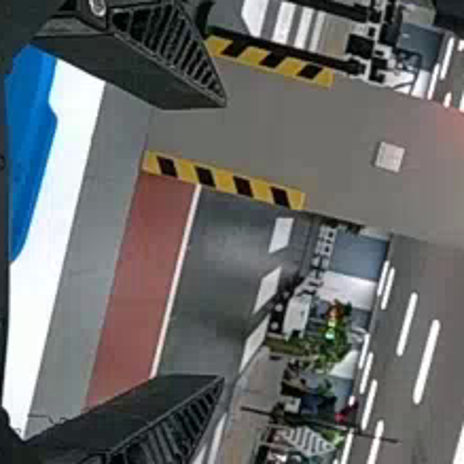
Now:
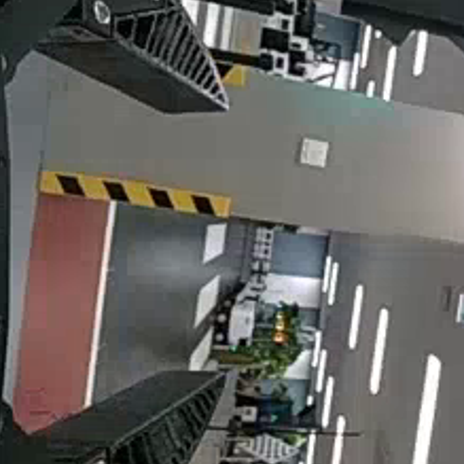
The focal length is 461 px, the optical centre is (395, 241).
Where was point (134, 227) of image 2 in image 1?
[213, 212]
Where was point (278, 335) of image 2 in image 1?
[329, 332]
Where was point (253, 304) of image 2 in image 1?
[309, 298]
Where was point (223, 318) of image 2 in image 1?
[280, 308]
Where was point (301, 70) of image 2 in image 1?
[381, 77]
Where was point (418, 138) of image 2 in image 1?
out of view
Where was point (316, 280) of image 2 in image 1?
[372, 283]
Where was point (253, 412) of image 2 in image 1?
[296, 403]
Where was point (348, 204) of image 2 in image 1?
[417, 211]
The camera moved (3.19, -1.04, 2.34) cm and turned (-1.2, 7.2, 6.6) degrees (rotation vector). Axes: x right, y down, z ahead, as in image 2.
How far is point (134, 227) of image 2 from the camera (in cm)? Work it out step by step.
Match in image 1: (213, 212)
Lens distortion: small
Corrected for the turn = (213, 212) rotated by (1.2, -7.2, -6.6) degrees = (139, 226)
Disparity in x = 139 - 134 = 5 px, too small to triangulate
Depth ≈ 305.7 cm
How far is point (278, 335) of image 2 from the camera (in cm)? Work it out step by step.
Match in image 1: (329, 332)
Lens distortion: small
Corrected for the turn = (329, 332) rotated by (1.2, -7.2, -6.6) degrees = (280, 335)
Disparity in x = 280 - 278 = 2 px, too small to triangulate
Depth ≈ 648.7 cm
